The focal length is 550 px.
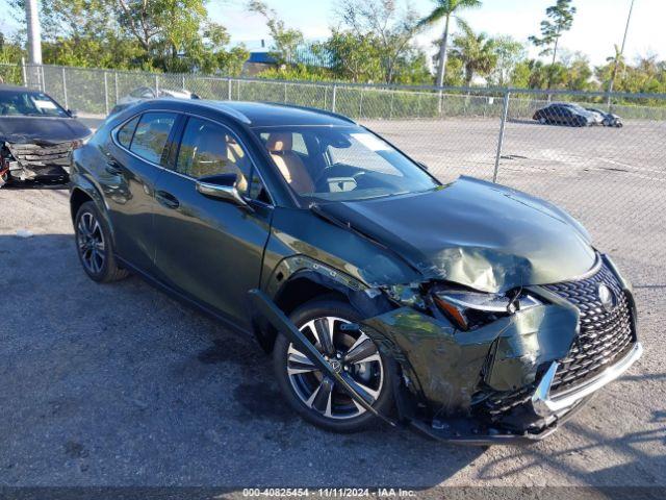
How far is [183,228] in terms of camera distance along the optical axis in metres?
3.76

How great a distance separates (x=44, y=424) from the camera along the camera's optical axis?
3.03 m

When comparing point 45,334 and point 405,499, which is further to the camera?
point 45,334

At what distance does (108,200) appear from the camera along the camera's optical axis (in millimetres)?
4586

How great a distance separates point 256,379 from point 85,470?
1177mm

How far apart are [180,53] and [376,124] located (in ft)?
48.2

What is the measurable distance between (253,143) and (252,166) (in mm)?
178

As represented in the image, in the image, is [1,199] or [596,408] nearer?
[596,408]

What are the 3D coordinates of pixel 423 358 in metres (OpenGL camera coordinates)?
(0.42, -0.51, -2.54)

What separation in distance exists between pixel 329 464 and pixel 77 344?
220cm

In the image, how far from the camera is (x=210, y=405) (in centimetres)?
329

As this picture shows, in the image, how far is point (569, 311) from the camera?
8.71 ft

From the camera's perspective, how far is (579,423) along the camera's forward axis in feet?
10.8

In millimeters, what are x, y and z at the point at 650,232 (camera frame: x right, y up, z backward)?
(4692, 253, -8070)

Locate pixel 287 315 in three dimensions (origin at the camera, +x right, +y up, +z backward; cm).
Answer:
(-26, -37, -315)

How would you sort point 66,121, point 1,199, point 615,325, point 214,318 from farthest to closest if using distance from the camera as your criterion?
1. point 66,121
2. point 1,199
3. point 214,318
4. point 615,325

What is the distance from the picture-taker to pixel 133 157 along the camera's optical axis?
4355 mm

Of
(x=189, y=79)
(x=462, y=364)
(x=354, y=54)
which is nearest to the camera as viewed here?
(x=462, y=364)

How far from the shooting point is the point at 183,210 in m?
3.75

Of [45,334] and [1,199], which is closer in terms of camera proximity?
[45,334]

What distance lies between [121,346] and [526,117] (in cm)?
1702

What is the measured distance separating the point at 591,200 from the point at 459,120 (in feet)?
26.3

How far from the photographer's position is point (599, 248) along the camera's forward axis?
22.8 feet
